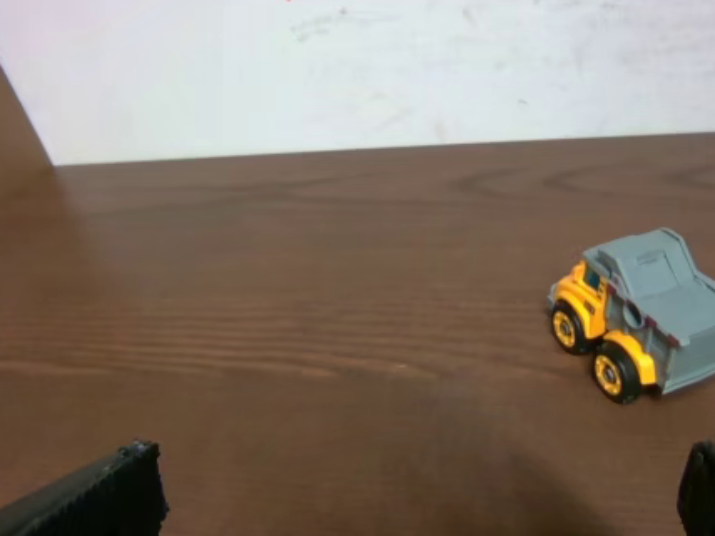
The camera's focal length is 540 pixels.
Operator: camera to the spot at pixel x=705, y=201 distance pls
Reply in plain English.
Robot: Looks like 43.1 centimeters.
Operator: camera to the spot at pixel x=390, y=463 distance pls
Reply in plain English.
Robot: Looks like 28.0 centimeters.
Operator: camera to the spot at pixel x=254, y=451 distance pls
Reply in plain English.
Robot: Looks like 30.1 centimeters.
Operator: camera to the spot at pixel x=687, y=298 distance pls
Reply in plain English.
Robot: Looks like 25.5 centimeters.
